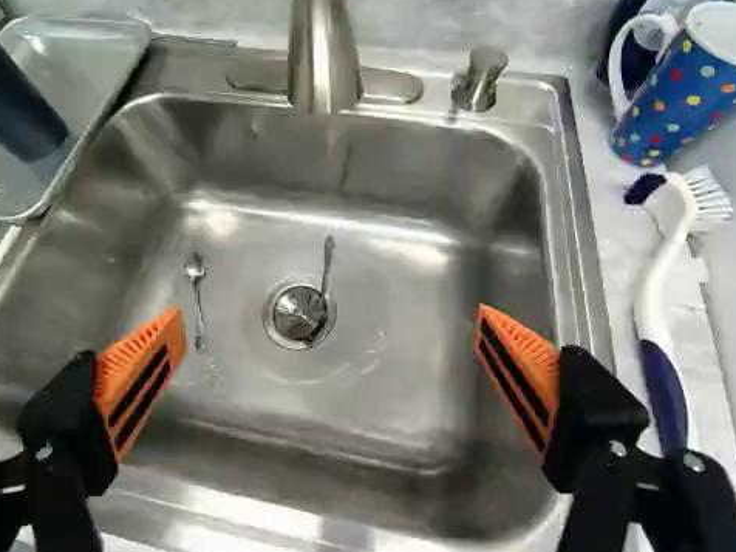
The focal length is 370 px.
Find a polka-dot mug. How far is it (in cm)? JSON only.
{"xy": [716, 62], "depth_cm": 27.4}
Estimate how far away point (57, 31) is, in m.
0.543
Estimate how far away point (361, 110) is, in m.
0.453
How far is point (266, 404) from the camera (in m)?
0.493
